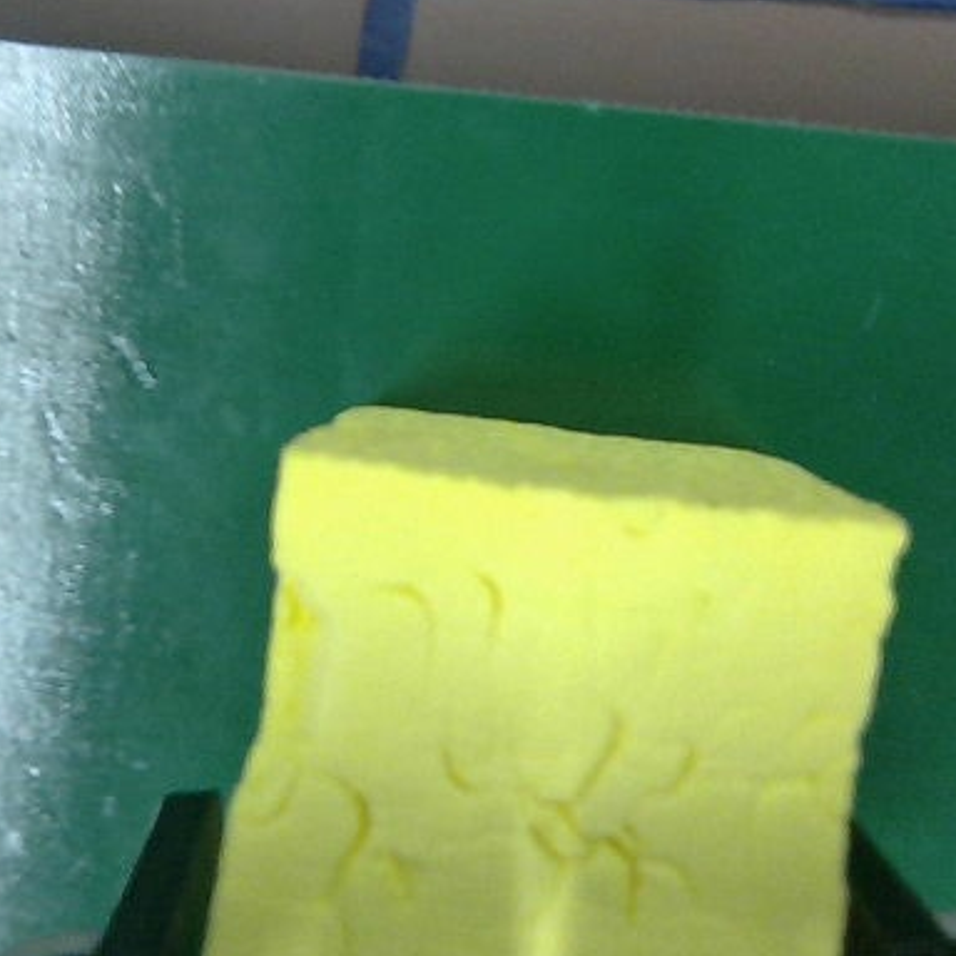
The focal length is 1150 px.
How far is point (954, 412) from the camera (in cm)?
16.4
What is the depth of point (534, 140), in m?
0.164
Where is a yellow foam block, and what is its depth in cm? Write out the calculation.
Pixel: (573, 668)
Edge pixels: (266, 701), (852, 792)
Span in the image = sqrt((852 - 266)**2 + (792 - 701)**2) = 593 px
Real span ~ 6.2 cm
Distance from the camera = focal length * real span / span in the image = 1150 * 6.2 / 593 = 12.0 cm
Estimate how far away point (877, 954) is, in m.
0.108
